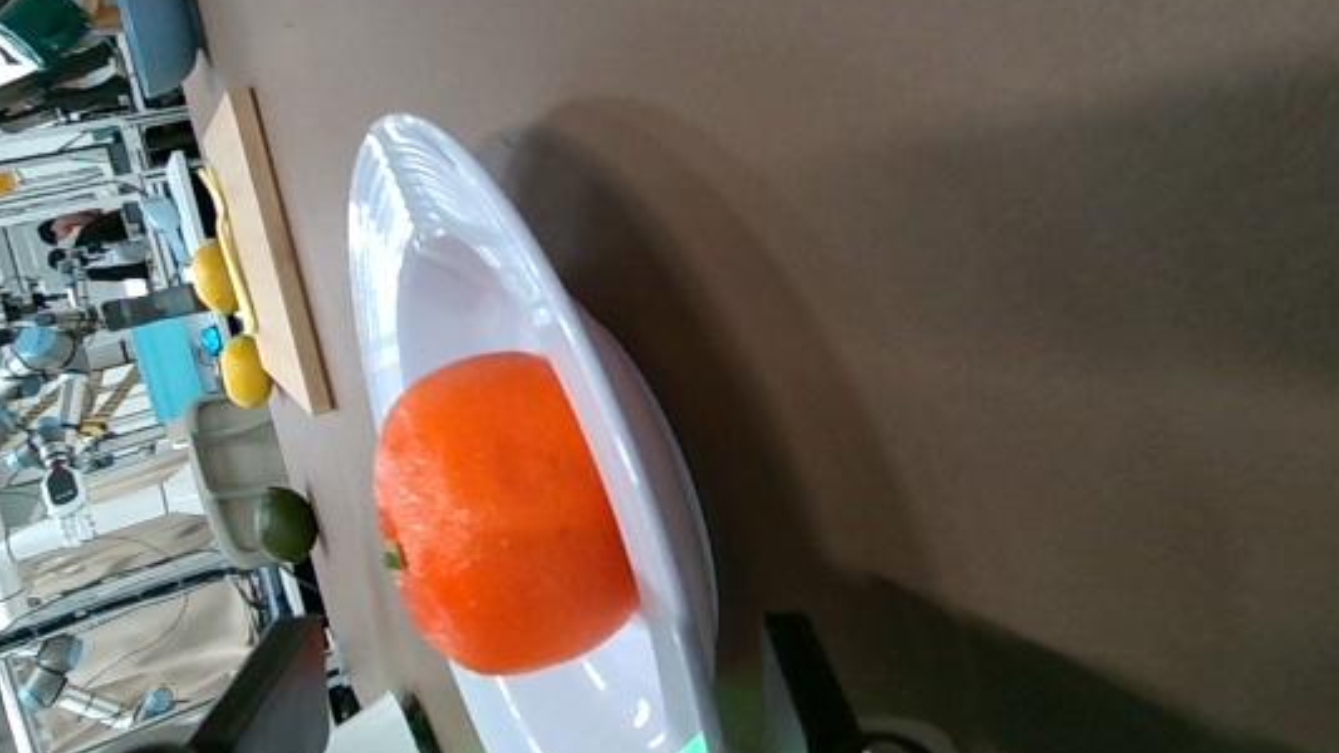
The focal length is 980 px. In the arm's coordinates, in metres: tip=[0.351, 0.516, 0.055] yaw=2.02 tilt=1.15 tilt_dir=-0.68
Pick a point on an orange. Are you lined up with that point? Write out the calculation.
Orange: pixel (508, 558)
Going straight down, the gripper lands at: (793, 544)
Offset right in the image ≈ -0.032 m
Offset up in the image ≈ -0.010 m
Image right, in the arm's axes = (cos(yaw), sin(yaw)) = (cos(2.02), sin(2.02)) = (-0.434, 0.901)
Image up, in the arm's axes = (-sin(yaw), cos(yaw)) = (-0.901, -0.434)
Move = offset right * image right + offset up * image up = -0.032 * (-0.434, 0.901) + (-0.010) * (-0.901, -0.434) = (0.023, -0.024) m
Goal = tip + move = (0.351, 0.516) + (0.023, -0.024) = (0.374, 0.492) m
Length of the move = sqrt(0.023^2 + (-0.024)^2) = 0.033 m
Lined up (within 0.02 m)? 0.033 >= 0.02, so no
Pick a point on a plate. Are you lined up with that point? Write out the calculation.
Plate: pixel (604, 741)
Going straight down, the gripper lands at: (793, 544)
Offset right in the image ≈ -0.046 m
Offset up in the image ≈ -0.105 m
Image right, in the arm's axes = (cos(yaw), sin(yaw)) = (cos(2.02), sin(2.02)) = (-0.434, 0.901)
Image up, in the arm's axes = (-sin(yaw), cos(yaw)) = (-0.901, -0.434)
Move = offset right * image right + offset up * image up = -0.046 * (-0.434, 0.901) + (-0.105) * (-0.901, -0.434) = (0.115, 0.004) m
Goal = tip + move = (0.351, 0.516) + (0.115, 0.004) = (0.466, 0.520) m
Length of the move = sqrt(0.115^2 + 0.004^2) = 0.115 m
Lined up (within 0.02 m)? 0.115 >= 0.02, so no
